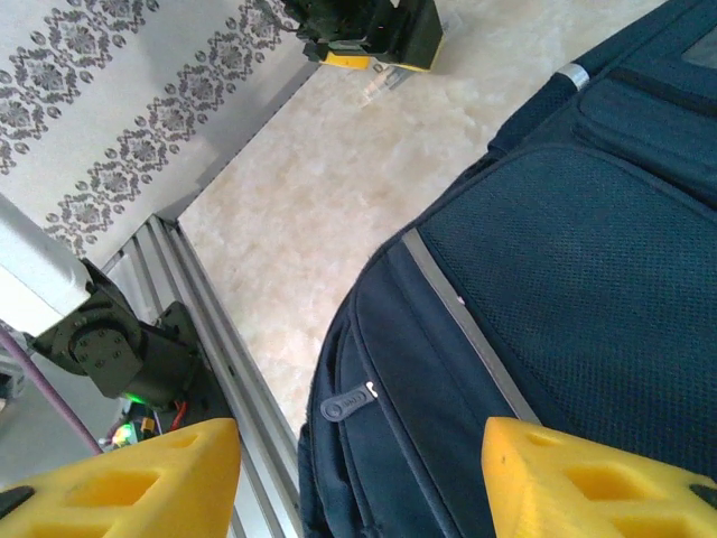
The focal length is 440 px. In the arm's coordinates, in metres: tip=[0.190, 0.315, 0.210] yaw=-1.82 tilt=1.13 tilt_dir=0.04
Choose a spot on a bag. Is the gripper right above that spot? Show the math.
Bag: pixel (546, 297)
Where the gripper would land: (552, 517)
Error right in the picture ≈ 0.035 m
Error up in the picture ≈ 0.078 m
Picture right, in the arm's axes = (cos(yaw), sin(yaw)) = (cos(-1.82), sin(-1.82)) = (-0.247, -0.969)
Picture up, in the arm's axes = (-sin(yaw), cos(yaw)) = (0.969, -0.247)
Move = error right · picture right + error up · picture up = 0.035 · (-0.247, -0.969) + 0.078 · (0.969, -0.247) = (0.067, -0.053) m
Goal = tip + move = (0.190, 0.315) + (0.067, -0.053) = (0.257, 0.262) m
Length of the move = √(0.067² + (-0.053)²) = 0.085 m
Lined up (within 0.02 m)? 0.085 ≥ 0.02, so no
